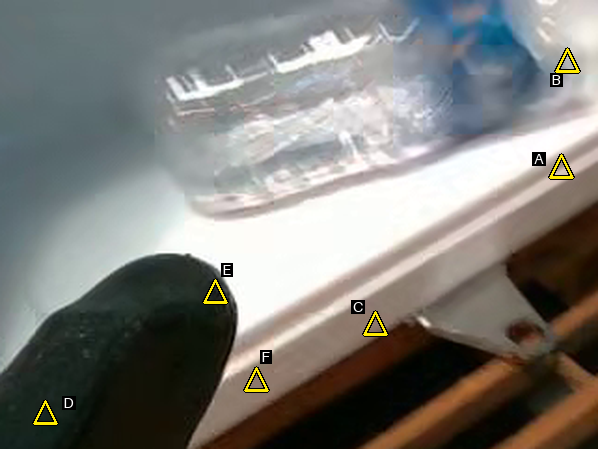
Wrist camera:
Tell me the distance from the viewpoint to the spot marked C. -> About 27.2 cm.
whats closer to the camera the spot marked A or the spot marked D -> The spot marked D, I think.
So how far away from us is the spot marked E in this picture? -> Looks like 9.6 cm.
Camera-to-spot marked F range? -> Roughly 25.4 cm.
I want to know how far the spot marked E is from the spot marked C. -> Just about 18.3 cm.
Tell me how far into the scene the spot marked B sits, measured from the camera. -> Somewhere near 31.7 cm.
